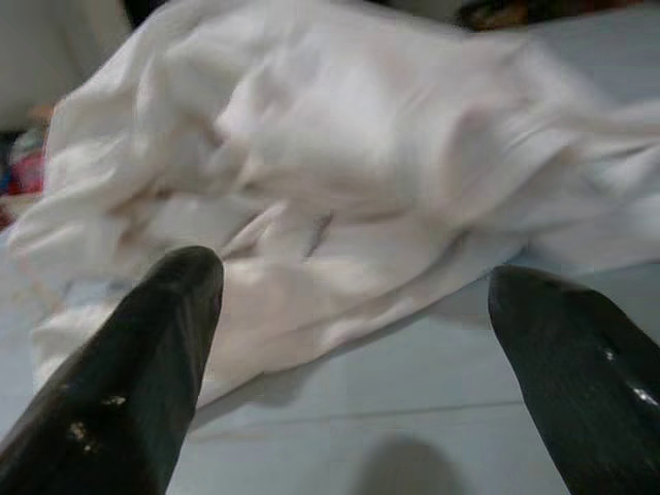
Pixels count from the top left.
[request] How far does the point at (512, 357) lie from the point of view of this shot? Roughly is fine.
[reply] 9 cm.
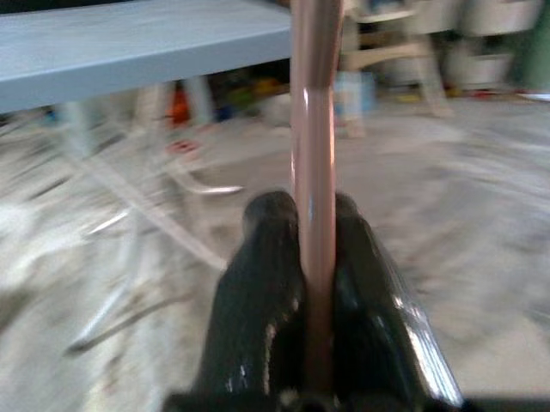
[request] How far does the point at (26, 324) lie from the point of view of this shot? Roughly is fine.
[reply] 103 cm.
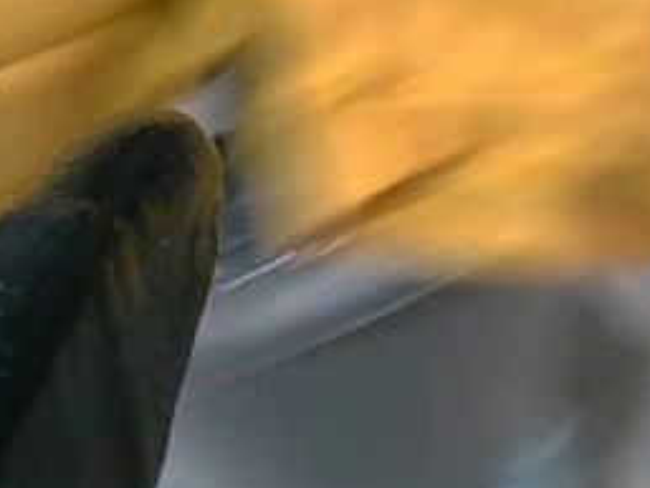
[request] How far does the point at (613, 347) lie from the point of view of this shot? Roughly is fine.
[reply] 87 cm.
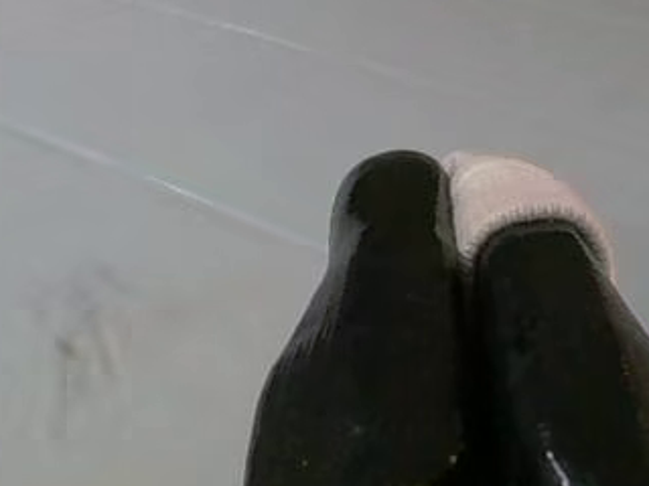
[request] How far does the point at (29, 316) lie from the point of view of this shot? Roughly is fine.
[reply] 22 cm.
